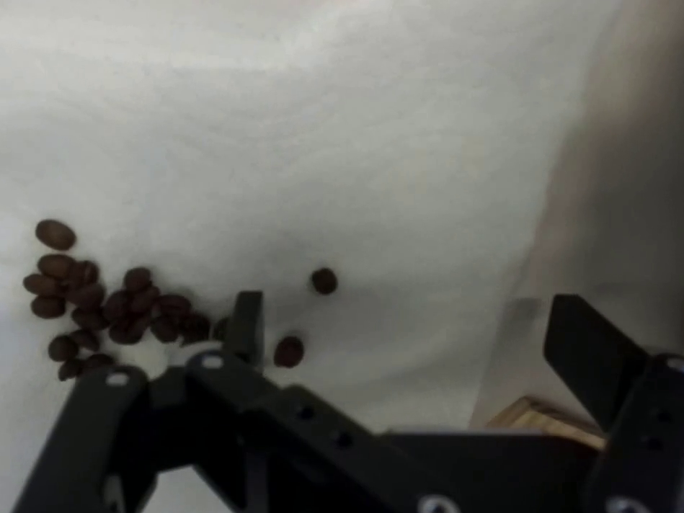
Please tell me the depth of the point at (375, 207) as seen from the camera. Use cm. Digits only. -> 15.4
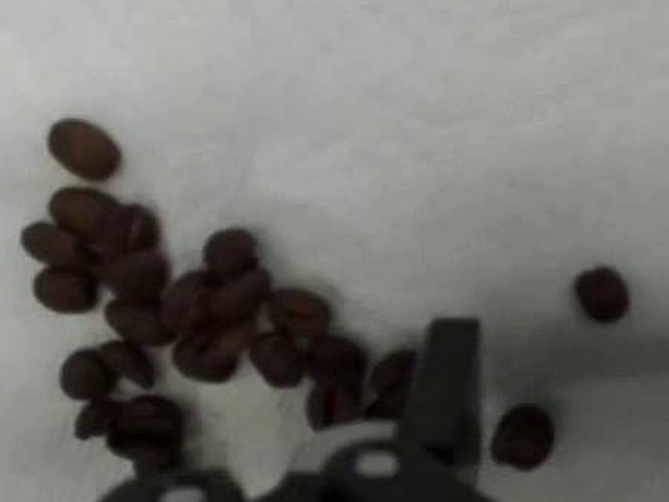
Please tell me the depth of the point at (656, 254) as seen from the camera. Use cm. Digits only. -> 15.0
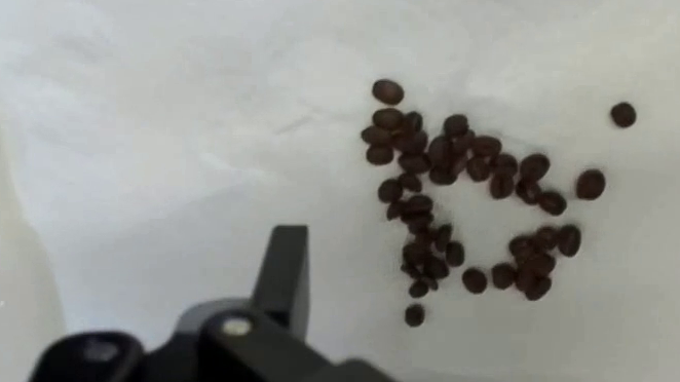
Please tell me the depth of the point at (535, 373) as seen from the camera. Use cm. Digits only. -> 30.9
